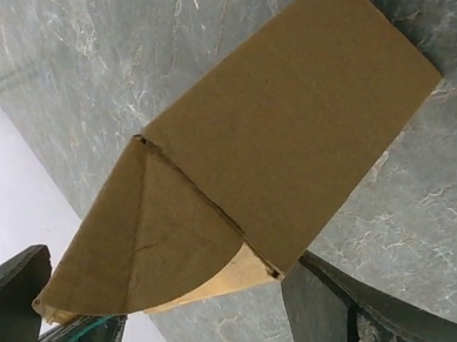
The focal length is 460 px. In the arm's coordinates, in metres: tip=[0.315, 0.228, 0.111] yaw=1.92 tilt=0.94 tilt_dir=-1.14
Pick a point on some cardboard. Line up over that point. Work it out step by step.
Cardboard: at (213, 201)
Where the gripper would land: (361, 125)
Error right in the picture ~ 0.012 m, after correcting for the viewing angle (in raw pixels, the point is left of the landing spot)
Error up in the picture ~ 0.039 m, after correcting for the viewing angle (in raw pixels, the point is below the landing spot)
Picture right, in the arm's axes = (cos(yaw), sin(yaw)) = (cos(1.92), sin(1.92)) = (-0.342, 0.940)
Picture up, in the arm's axes = (-sin(yaw), cos(yaw)) = (-0.940, -0.342)
Move = error right * picture right + error up * picture up = 0.012 * (-0.342, 0.940) + 0.039 * (-0.940, -0.342) = (-0.041, -0.002) m
Goal = tip + move = (0.315, 0.228) + (-0.041, -0.002) = (0.274, 0.226) m
Length of the move = sqrt((-0.041)**2 + (-0.002)**2) = 0.041 m
Lined up to begin with (within 0.02 m)? 0.041 >= 0.02, so no
